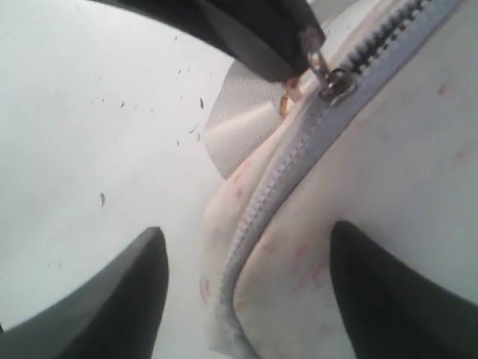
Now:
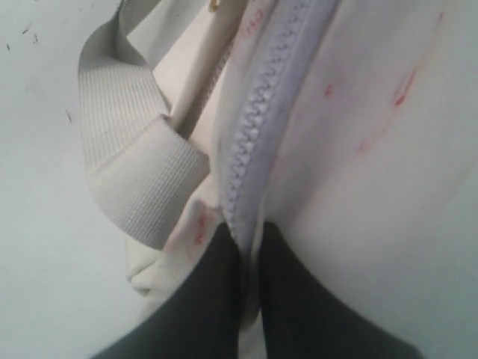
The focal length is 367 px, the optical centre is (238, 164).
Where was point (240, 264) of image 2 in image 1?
on the gripper
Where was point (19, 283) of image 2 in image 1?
[162, 340]
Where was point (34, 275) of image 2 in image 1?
[175, 336]
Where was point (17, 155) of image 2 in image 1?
[174, 229]
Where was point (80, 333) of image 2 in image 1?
out of view
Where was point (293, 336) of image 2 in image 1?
on the gripper
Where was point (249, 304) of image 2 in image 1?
on the gripper
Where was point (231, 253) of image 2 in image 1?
on the gripper
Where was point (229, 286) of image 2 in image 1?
on the gripper
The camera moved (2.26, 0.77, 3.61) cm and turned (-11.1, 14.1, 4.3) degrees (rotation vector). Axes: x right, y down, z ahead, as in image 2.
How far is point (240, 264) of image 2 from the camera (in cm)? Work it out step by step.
In image 1: it moves with the camera, so can't triangulate
Depth ≈ 9.8 cm
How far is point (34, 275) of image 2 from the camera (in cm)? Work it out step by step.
In image 1: (175, 336)
Lens distortion: small
Corrected for the turn = (175, 336) rotated by (11.1, -14.1, -4.3) degrees = (95, 271)
Parallax in x = 95 − 34 = 61 px
Pixels from centre = 95 − 238 = -143 px
Depth = (focal length × move right − pixels from centre × move ahead) ÷ parallax = (367 × 2.26 − (-143) × 3.61) ÷ 61 = (829.42 − (-516.23)) ÷ 61 = 1345.65 ÷ 61 = 22.1 cm
